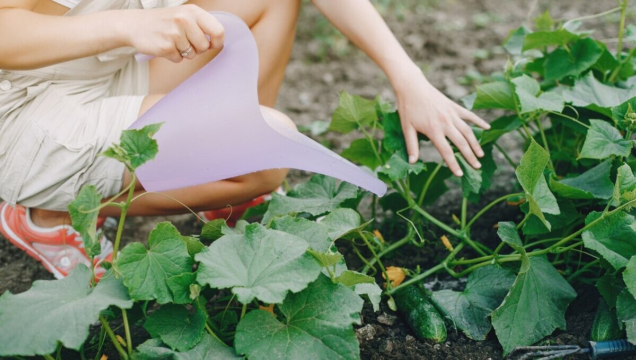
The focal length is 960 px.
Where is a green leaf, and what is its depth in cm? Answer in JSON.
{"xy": [257, 264], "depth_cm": 121.7}
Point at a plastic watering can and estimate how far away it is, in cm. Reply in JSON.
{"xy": [231, 126], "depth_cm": 134.7}
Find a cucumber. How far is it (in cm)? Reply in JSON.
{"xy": [420, 314], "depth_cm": 136.9}
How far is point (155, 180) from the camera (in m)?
1.375
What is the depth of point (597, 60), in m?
1.617
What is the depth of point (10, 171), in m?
1.422
